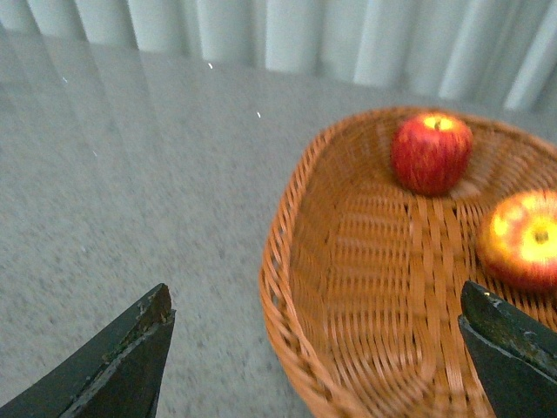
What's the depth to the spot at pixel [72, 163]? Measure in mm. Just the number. 400
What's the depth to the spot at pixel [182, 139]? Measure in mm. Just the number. 450
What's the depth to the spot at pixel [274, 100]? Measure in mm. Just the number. 554
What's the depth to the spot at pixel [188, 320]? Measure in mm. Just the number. 244
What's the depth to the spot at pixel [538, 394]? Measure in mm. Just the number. 72
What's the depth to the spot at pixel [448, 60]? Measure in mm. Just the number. 536
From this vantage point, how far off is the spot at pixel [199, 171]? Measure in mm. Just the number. 393
